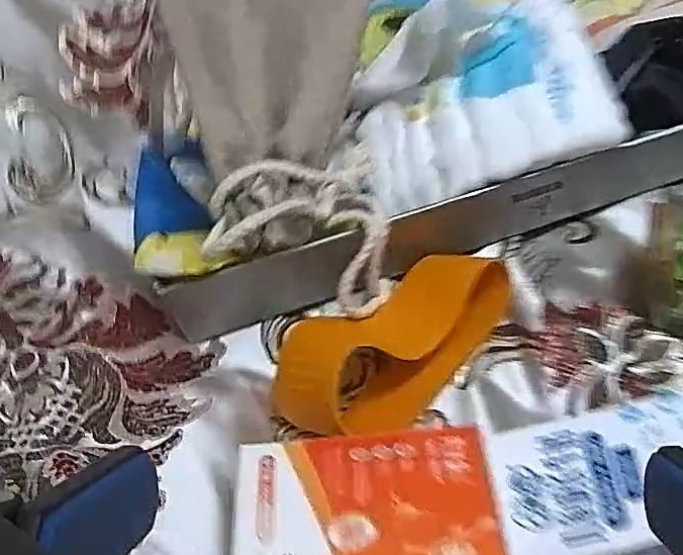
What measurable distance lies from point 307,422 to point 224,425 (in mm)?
40

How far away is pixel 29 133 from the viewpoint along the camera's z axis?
430 millimetres

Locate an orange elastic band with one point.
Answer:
(392, 348)

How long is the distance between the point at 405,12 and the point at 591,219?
0.749ft

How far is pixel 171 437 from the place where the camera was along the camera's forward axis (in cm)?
27.6

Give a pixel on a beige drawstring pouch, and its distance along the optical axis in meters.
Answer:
(271, 71), 0.322 meters

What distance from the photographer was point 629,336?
265 millimetres

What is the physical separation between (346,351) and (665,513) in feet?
0.495

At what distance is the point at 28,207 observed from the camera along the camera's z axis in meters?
0.406

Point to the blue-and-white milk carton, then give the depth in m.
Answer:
(581, 484), 0.219 m

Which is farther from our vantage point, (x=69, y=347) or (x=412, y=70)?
(x=412, y=70)

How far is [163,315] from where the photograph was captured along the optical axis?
1.102 ft

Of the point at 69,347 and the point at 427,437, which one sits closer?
the point at 427,437

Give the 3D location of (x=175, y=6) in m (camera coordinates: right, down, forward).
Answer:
(-0.078, -0.124, 0.328)

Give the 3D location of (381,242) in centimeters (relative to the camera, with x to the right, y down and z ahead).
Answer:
(1.6, -1.4, 29.6)

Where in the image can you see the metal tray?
(594, 180)

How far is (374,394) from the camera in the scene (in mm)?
276

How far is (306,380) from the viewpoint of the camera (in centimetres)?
25.8

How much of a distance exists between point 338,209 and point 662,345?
13.8 centimetres

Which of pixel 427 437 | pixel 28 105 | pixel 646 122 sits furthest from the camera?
pixel 28 105

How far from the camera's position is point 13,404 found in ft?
0.953
